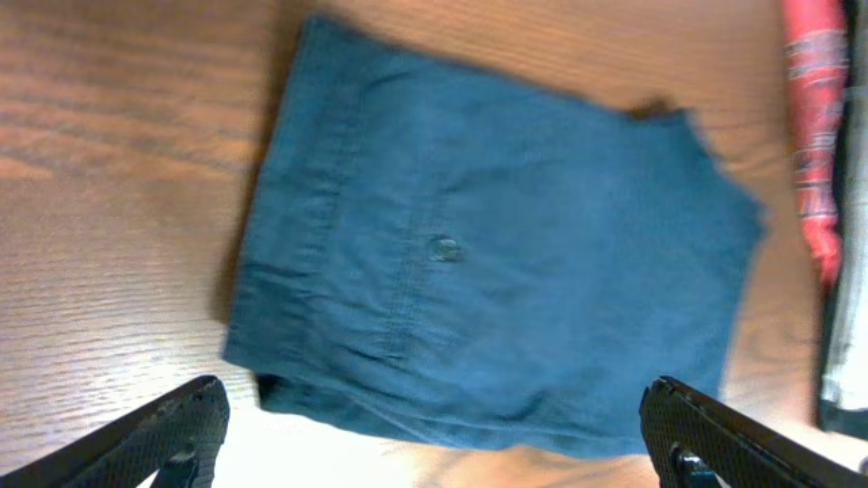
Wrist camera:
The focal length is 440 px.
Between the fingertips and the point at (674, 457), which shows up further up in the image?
the fingertips

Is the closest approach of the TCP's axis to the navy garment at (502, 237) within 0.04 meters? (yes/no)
no

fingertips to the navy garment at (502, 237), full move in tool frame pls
right: 0.046 meters, down: 0.059 meters, forward: 0.210 meters

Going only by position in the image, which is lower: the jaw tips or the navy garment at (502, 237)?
the jaw tips

